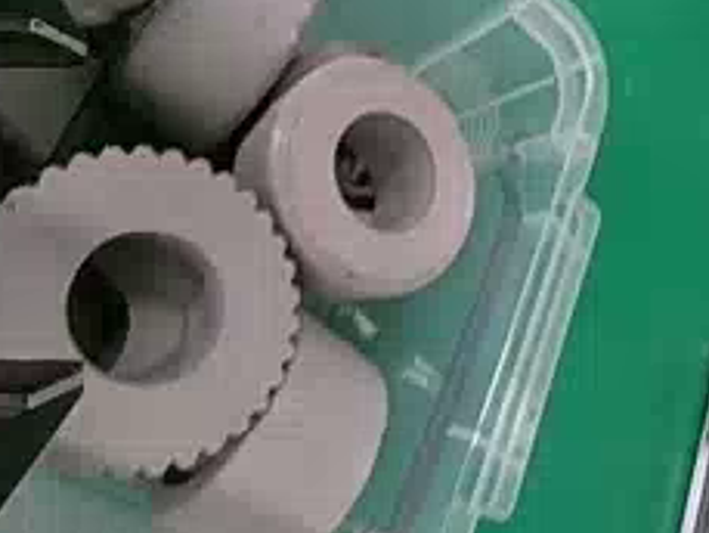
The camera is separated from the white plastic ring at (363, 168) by 0.316 m.
